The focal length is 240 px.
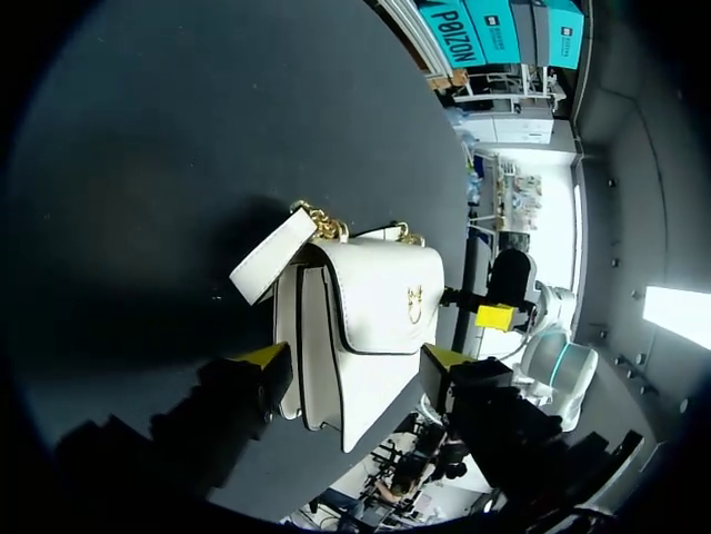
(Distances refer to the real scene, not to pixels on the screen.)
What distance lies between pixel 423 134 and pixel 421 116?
0.036 meters

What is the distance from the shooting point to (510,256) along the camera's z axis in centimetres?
30.0

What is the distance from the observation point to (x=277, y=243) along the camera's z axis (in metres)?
0.105

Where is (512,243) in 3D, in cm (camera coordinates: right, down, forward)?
(286.5, -40.4, 357.5)

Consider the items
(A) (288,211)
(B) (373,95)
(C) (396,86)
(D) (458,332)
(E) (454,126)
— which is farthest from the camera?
(E) (454,126)

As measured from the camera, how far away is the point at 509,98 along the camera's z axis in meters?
2.070

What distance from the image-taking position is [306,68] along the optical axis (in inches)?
5.52

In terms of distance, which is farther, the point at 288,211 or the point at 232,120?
the point at 288,211

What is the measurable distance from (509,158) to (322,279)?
4889mm

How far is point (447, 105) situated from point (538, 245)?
2970 millimetres

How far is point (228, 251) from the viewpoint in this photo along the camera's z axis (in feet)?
0.392

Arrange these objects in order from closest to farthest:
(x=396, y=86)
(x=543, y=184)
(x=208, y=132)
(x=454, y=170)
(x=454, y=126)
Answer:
(x=208, y=132), (x=396, y=86), (x=454, y=170), (x=454, y=126), (x=543, y=184)

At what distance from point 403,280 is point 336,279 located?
79 millimetres

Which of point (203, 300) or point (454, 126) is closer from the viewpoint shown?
point (203, 300)

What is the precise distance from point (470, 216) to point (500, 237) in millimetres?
692

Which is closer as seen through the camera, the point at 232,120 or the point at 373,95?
the point at 232,120

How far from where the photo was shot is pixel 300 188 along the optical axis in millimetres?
158

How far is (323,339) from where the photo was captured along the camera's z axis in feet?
0.410

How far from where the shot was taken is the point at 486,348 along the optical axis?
3709mm

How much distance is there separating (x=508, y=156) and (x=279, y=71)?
15.705 ft

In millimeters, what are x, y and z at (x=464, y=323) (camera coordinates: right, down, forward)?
(519, 273, 1004)

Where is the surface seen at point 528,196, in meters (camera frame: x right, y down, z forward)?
(3.334, -1.326, 3.487)

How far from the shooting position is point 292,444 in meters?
0.164
